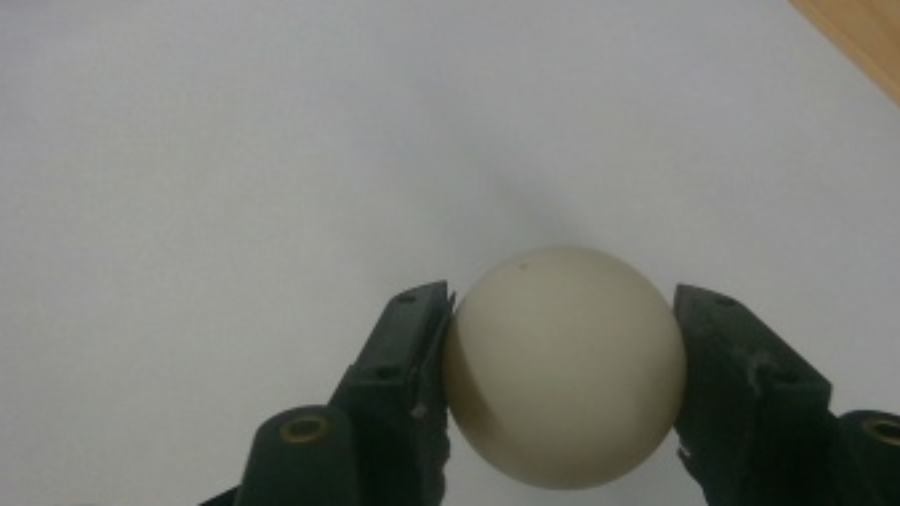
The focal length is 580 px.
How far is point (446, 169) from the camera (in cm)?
26.9
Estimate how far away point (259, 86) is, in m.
0.27
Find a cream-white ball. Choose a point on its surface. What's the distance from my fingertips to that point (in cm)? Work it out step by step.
Where the fingertips would meet: at (547, 344), depth ~ 11.2 cm
Cream-white ball: at (563, 368), depth ~ 8.1 cm
Forward = object depth - fingertip depth = 8.1 - 11.2 = -3.1 cm
Right of the fingertips ~ 0.0 cm
Down from the fingertips ~ 0.1 cm
Straight-line distance = sqrt(forward**2 + right**2 + down**2) = sqrt((-3.1)**2 + 0.0**2 + 0.1**2) = 3.1 cm
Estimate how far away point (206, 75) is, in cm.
26.9
